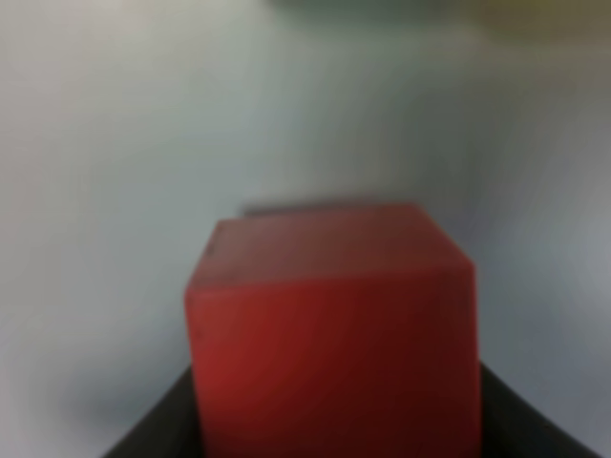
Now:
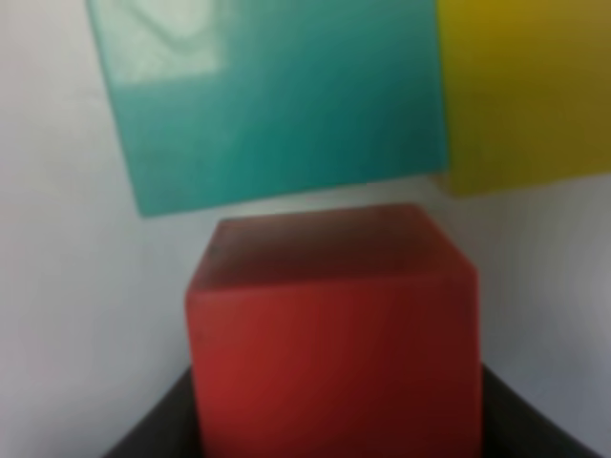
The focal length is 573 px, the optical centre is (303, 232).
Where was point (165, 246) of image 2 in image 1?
[215, 45]
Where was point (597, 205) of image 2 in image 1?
out of view
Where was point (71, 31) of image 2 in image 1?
out of view
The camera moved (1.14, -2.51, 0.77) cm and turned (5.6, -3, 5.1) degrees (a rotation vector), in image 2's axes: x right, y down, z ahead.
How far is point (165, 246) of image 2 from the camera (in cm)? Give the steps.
Match in image 1: (215, 45)
Lens distortion: small
With the camera's turn undone = (215, 45) rotated by (-5.6, 3, -5.1) degrees = (234, 113)
Shift in y = 113 − 246 = -133 px
Pixels from centre = 113 − 232 = -119 px
Depth = (focal length × move down − pixels from centre × move ahead) / shift = (573 × (-2.51) − (-119) × 0.77) / (-133) = (-1438.23 − (-91.63)) / (-133) = -1346.6 / (-133) = 10.1 cm
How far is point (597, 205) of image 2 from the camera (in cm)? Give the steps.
Match in image 1: out of view, so can't triangulate
Estimated depth ≈ 10.8 cm
